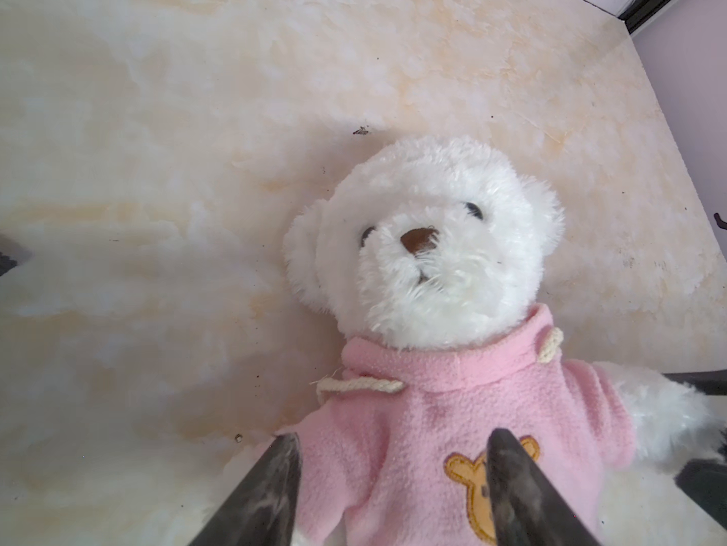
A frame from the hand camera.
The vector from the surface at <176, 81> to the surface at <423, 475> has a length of 246 mm.
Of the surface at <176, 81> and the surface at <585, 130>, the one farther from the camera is the surface at <585, 130>.
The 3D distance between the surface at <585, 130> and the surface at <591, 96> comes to 72 mm.
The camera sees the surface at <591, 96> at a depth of 430 mm.
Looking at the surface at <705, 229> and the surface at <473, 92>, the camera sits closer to the surface at <473, 92>.
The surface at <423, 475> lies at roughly 144 mm from the camera.
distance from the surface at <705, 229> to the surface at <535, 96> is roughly 347 mm
